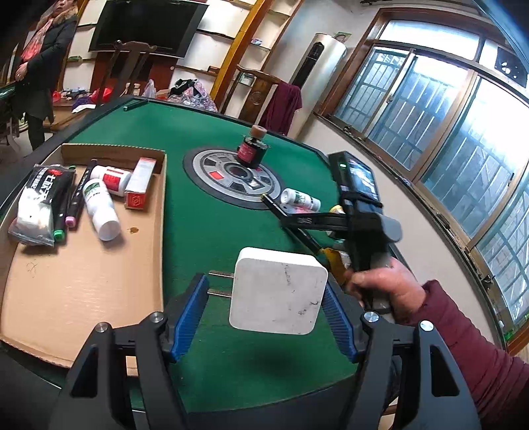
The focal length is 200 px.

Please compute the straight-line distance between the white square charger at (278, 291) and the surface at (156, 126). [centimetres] 52.3
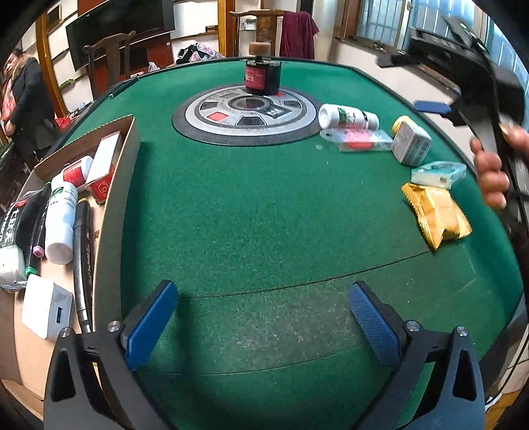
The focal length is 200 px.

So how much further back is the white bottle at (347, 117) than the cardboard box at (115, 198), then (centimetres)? 7.5
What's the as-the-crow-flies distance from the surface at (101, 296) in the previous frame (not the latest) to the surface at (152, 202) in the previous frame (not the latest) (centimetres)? 14.8
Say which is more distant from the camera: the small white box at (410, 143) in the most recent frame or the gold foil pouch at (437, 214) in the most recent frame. small white box
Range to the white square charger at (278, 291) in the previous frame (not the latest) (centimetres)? 9.8
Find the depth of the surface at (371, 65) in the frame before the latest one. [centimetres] 150.7
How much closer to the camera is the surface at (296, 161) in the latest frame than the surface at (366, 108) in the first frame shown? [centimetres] 146.6
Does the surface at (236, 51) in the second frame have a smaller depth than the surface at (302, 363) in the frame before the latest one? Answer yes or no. no
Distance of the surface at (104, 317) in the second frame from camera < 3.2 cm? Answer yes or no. no
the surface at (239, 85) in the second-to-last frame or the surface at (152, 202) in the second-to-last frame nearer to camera surface at (152, 202) in the second-to-last frame
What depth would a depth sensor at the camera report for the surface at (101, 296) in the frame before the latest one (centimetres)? 13.3
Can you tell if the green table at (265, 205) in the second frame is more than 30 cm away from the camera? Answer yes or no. no
